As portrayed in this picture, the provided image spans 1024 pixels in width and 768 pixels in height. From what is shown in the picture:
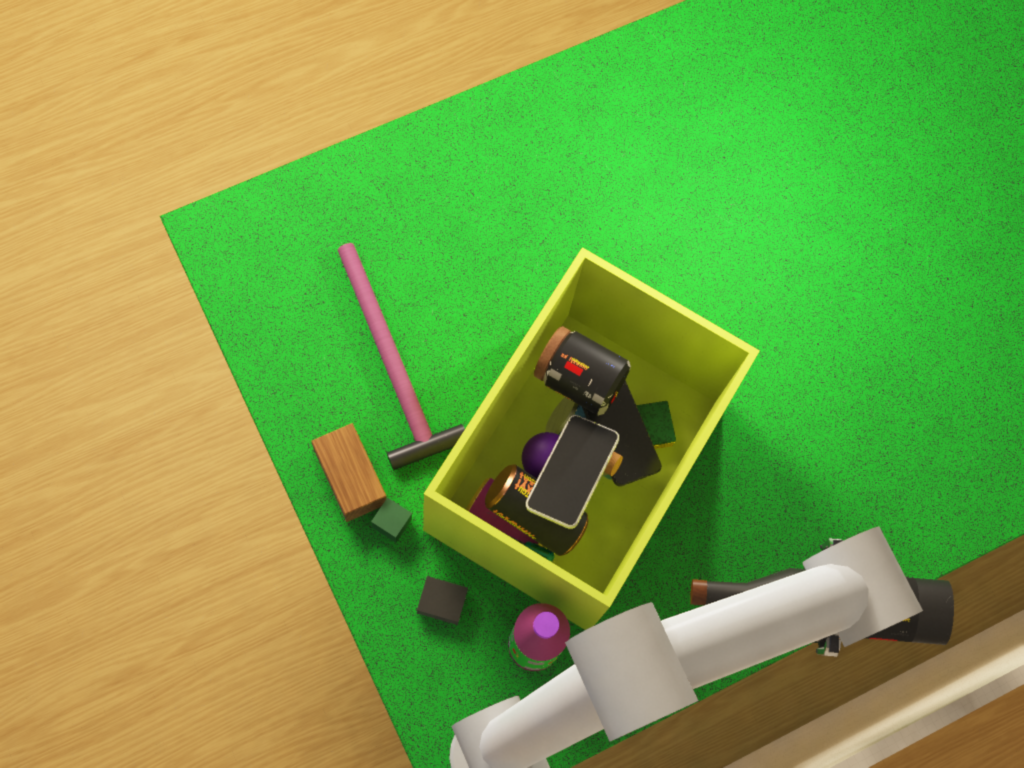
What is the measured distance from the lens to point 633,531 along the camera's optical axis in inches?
77.61

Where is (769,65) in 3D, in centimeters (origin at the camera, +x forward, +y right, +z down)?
(220.4, 39.1, -48.4)

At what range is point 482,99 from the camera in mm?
2156

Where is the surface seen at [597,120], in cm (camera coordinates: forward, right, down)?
(215.7, 12.7, -39.2)

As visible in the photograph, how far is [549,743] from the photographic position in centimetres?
146.8

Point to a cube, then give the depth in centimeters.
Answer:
[391, 520], 191.8 centimeters

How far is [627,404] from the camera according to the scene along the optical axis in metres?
1.894

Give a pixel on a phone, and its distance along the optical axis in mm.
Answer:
[572,471], 1820 mm

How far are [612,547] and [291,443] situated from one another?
1.508 ft

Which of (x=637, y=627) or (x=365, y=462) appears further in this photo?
(x=365, y=462)

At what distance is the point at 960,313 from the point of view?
210.1 centimetres

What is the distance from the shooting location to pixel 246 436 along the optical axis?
2.917 metres

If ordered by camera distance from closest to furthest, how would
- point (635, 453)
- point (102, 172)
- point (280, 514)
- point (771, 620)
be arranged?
point (771, 620) < point (635, 453) < point (280, 514) < point (102, 172)

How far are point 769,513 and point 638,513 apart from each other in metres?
0.182

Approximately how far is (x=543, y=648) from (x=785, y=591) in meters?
0.464

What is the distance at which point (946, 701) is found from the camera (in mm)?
1793

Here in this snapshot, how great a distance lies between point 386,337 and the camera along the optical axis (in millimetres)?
2009

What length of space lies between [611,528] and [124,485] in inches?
50.24

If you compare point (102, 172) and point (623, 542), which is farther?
point (102, 172)
